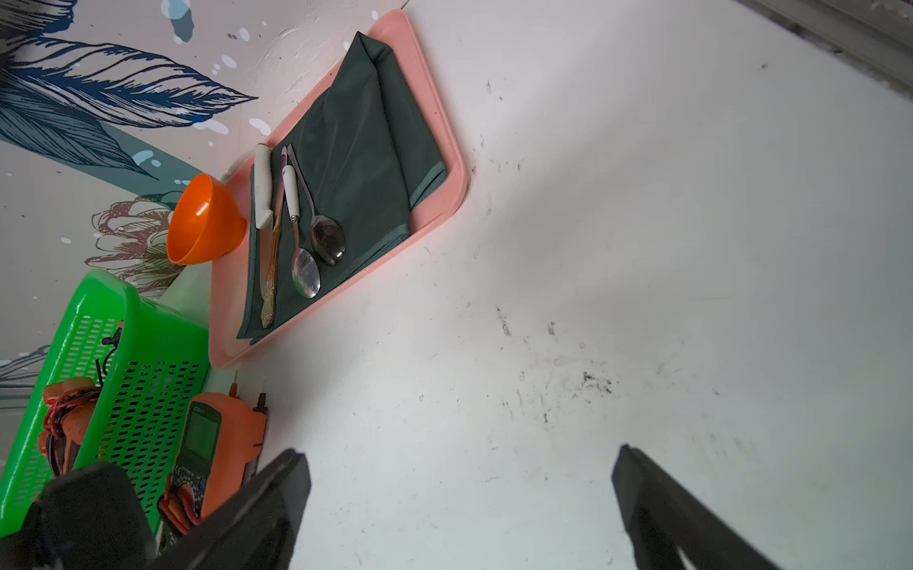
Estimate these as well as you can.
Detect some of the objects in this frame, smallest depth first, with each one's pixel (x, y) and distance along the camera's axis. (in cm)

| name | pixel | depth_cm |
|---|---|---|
| orange multimeter | [222, 441] | 29.1 |
| dark green cloth napkin | [366, 152] | 31.5 |
| metal spoon | [327, 237] | 32.4 |
| metal spoon | [305, 276] | 32.9 |
| green plastic basket | [160, 362] | 35.8 |
| orange bowl | [207, 224] | 37.5 |
| pink tray | [229, 273] | 43.0 |

